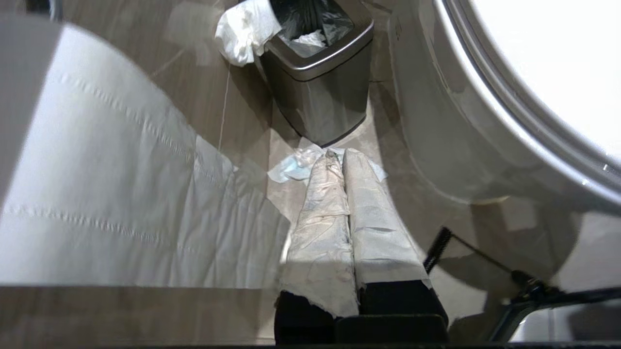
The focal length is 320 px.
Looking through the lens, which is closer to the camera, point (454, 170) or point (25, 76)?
point (25, 76)

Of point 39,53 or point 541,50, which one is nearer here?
point 39,53

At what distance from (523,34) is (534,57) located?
0.089 ft

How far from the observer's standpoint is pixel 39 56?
11.9cm

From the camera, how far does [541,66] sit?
29.2 centimetres

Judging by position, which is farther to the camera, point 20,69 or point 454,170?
point 454,170

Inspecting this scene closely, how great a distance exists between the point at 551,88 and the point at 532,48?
0.145 feet

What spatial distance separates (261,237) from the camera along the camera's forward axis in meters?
0.361

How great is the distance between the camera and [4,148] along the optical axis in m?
0.108

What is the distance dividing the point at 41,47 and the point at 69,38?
10mm

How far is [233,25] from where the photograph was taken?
1.886 feet

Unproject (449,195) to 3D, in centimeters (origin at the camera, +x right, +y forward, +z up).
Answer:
(31.6, 72.6, -3.4)

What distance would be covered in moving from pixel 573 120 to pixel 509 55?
8.2 centimetres

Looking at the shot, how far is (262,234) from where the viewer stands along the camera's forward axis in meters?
0.364

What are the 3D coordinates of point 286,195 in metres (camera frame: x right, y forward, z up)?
(-0.064, 0.797, -0.038)

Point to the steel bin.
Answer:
[317, 82]

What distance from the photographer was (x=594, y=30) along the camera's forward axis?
302 mm

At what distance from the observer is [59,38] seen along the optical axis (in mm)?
123
